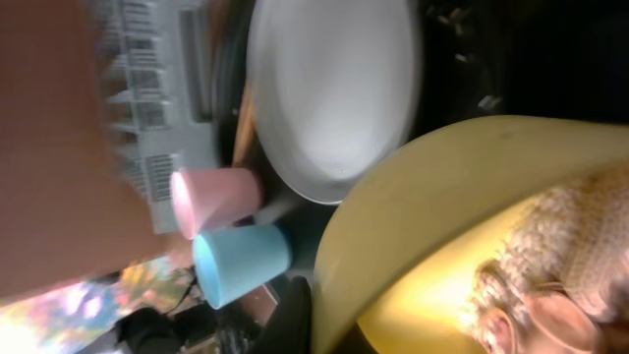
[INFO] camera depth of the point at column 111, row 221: 93.1 cm
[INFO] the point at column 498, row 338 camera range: 13.0 cm
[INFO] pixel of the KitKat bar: can't see any KitKat bar
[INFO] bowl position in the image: column 433, row 217
